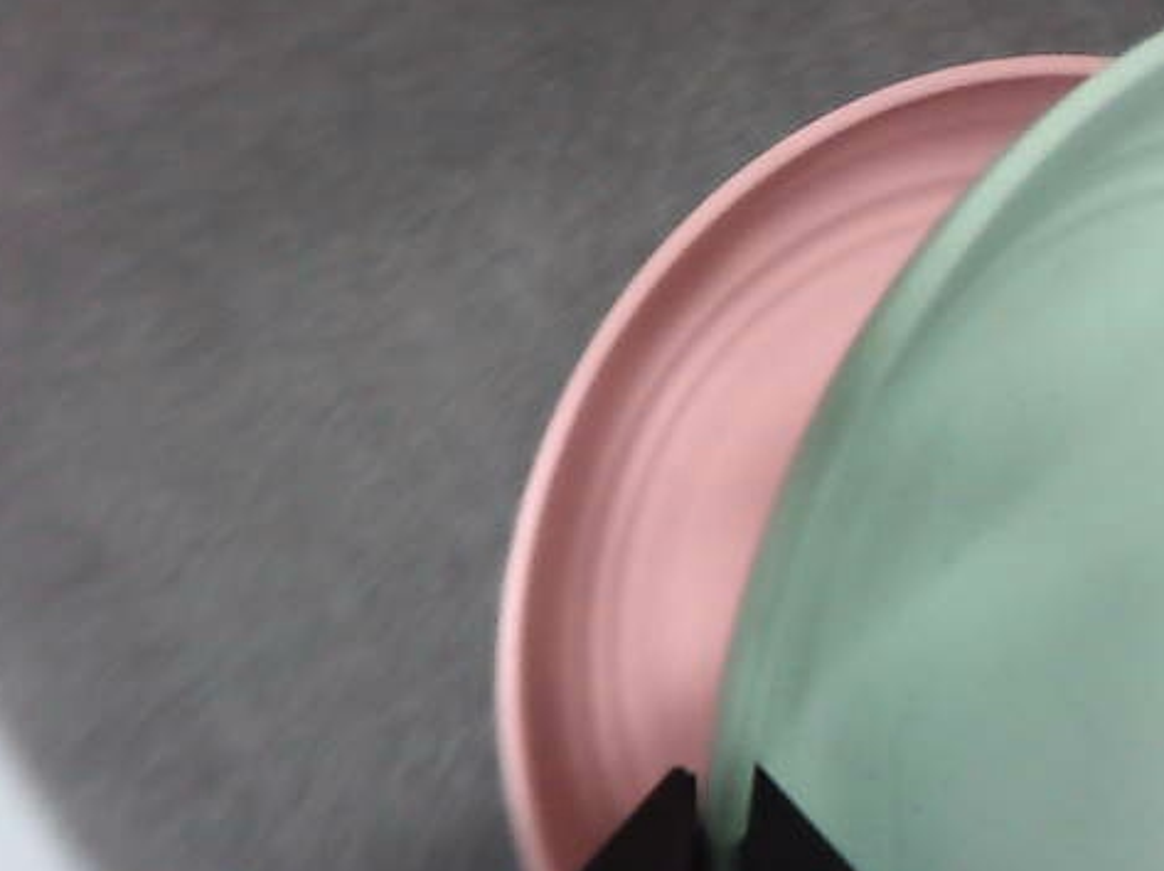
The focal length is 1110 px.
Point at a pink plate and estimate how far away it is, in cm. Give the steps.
Location: (695, 389)
Opposite edges: (510, 806), (914, 79)
Apparent size = √((914 − 510)² + (806 − 79)²) = 832 px
Actual size ≈ 13.8 cm
Depth = focal length × actual size ÷ apparent size = 1110 × 13.8 ÷ 832 = 18.4 cm
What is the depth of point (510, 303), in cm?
20.7
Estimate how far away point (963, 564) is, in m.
0.115
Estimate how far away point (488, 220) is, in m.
0.206
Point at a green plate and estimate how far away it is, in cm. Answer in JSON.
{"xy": [1103, 660], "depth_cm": 12.6}
